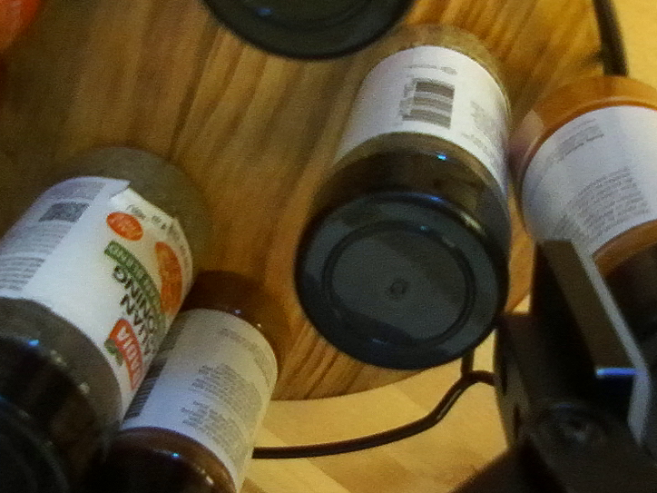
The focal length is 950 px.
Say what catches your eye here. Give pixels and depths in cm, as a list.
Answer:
- round tray (108, 24): 28.9 cm

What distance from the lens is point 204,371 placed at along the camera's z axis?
0.282 metres

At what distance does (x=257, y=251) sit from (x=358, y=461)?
122 millimetres

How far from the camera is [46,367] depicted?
216 millimetres

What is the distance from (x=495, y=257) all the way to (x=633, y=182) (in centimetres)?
2.9

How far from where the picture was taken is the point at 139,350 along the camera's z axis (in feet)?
0.822

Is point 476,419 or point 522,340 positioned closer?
point 522,340

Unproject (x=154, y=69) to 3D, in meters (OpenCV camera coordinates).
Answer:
(-0.053, -0.055, 0.294)

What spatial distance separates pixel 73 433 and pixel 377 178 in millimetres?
92

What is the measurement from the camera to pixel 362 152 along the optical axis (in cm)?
19.6

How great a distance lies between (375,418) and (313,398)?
0.042 metres

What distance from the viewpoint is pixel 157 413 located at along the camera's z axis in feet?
0.864

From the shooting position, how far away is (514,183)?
0.748ft

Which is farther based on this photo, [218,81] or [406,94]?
[218,81]

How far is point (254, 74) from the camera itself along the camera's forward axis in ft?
0.952

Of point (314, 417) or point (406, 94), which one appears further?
point (314, 417)

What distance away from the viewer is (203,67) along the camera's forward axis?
11.47 inches

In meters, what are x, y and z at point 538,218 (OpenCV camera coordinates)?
(0.045, -0.006, 0.202)
